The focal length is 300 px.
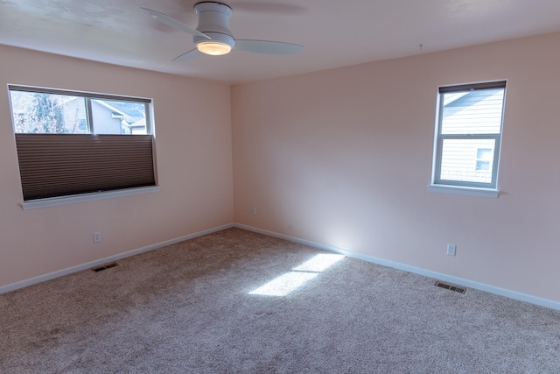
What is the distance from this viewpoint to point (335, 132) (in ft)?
12.4

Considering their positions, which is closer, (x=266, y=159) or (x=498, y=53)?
(x=498, y=53)

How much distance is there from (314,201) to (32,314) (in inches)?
124

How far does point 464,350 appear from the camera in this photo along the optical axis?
7.02 ft

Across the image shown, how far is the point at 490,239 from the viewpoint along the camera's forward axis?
9.47 feet

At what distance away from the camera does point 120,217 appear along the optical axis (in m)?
3.78

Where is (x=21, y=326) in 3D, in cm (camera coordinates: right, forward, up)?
(-208, 244, -112)

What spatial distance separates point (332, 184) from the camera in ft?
12.8

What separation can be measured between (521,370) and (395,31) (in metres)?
2.56

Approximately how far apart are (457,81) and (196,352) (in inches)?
128

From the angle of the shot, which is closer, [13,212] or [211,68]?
[13,212]

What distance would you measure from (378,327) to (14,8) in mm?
3424

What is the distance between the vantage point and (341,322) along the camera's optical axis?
2.47m

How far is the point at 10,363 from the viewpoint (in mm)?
2029

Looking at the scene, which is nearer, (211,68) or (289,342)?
(289,342)

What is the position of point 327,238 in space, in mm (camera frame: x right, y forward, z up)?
(643, 4078, -696)

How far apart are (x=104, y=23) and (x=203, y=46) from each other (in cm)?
89

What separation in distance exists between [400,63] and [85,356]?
12.4ft

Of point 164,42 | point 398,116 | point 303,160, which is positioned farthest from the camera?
point 303,160

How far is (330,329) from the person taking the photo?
7.82 feet

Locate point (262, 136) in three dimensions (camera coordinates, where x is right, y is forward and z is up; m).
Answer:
(-0.26, 4.60, 0.77)

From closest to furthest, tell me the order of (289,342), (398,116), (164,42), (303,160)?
(289,342) → (164,42) → (398,116) → (303,160)

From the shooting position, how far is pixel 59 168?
327cm
